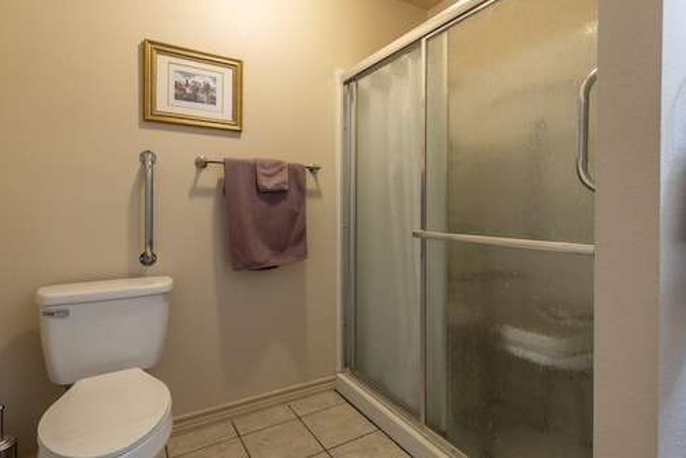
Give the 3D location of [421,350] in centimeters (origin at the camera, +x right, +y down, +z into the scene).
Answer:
(34, 52, 165)

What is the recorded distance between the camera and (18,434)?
1515 millimetres

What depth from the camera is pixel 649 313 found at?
0.76 meters

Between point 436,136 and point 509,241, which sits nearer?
point 509,241

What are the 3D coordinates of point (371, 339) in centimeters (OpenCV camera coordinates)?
(15, 59, 206)

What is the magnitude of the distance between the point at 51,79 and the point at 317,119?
1.17 metres

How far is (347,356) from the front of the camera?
7.25 ft

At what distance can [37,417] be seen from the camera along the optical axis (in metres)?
1.54

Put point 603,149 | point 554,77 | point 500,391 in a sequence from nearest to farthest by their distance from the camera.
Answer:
point 603,149
point 554,77
point 500,391

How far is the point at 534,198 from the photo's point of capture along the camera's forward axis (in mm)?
1172

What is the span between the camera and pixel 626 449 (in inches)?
31.8

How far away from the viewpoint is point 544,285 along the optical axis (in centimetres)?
116

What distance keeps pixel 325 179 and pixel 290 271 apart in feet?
1.77

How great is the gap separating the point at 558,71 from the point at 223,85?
1.42 m

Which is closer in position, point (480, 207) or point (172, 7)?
point (480, 207)

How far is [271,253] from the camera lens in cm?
184

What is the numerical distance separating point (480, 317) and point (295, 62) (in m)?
1.55

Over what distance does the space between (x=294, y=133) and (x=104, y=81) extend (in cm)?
86

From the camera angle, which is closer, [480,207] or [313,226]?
[480,207]

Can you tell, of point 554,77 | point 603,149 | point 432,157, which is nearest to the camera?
point 603,149

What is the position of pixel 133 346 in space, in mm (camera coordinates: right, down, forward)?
(-812, 453, 1489)

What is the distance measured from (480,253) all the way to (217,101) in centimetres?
136

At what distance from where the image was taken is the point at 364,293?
209 centimetres
